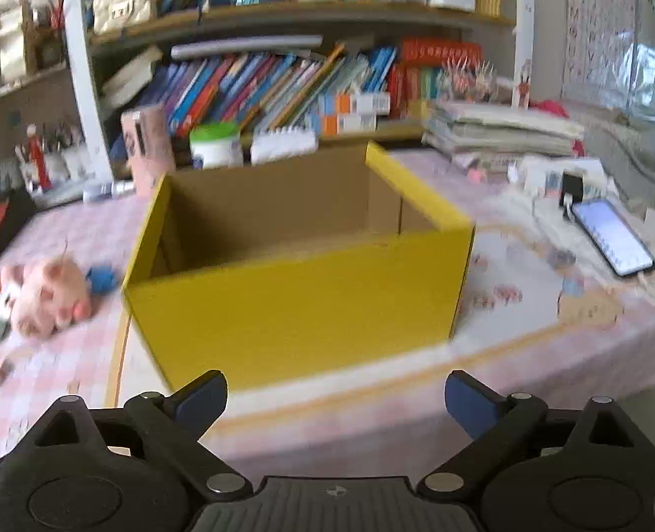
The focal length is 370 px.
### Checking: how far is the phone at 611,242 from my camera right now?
16.2 in

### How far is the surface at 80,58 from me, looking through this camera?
20.2 in

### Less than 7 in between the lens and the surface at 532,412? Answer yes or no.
yes

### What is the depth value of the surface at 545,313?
13.6 in

